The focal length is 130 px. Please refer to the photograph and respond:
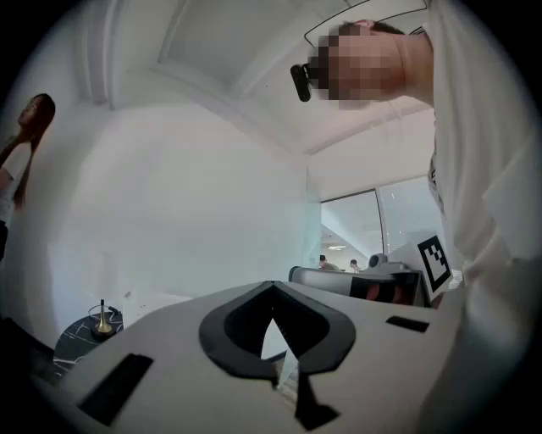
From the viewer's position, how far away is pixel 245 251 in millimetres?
1077

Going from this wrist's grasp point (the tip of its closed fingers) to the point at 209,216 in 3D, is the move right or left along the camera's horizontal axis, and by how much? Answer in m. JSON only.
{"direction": "left", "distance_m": 0.494}

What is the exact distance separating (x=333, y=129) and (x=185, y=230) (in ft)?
8.367

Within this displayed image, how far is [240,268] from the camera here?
101.2cm

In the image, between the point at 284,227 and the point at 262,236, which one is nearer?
the point at 262,236

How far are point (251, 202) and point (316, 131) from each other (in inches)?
72.98

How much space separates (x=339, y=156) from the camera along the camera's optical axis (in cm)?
198.1

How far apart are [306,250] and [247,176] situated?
3.808ft

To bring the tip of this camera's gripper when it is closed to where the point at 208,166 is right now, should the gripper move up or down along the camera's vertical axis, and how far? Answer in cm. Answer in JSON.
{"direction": "up", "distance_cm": 49.0}

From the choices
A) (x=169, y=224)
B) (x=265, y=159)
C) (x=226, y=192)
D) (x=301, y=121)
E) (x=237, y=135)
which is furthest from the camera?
(x=301, y=121)

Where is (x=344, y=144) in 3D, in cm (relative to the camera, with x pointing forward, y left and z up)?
(193.2, -129.9, 129.8)

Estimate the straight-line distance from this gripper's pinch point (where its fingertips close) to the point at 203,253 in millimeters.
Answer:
933

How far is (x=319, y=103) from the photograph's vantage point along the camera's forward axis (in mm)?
1531

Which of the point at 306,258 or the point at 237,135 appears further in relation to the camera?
the point at 306,258

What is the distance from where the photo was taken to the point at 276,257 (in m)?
1.279

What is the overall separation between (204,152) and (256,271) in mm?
1169

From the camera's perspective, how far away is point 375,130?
1.521 metres

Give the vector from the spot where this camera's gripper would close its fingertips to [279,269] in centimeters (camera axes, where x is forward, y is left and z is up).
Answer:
(115.8, -7.7, -49.9)

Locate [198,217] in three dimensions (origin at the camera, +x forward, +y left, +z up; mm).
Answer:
(889, 552, -4)

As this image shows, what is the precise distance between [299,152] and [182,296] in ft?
8.556

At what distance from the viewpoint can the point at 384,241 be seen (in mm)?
1224

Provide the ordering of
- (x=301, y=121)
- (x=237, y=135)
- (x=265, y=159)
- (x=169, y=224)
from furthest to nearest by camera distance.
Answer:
(x=301, y=121) → (x=265, y=159) → (x=237, y=135) → (x=169, y=224)

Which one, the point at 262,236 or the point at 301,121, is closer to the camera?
the point at 262,236

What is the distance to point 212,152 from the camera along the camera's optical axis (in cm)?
104.4

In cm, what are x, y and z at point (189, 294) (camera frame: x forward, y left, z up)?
(72.2, 57.6, -54.4)

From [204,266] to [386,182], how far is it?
228.4 centimetres

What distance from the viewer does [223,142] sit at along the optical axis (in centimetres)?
113.1
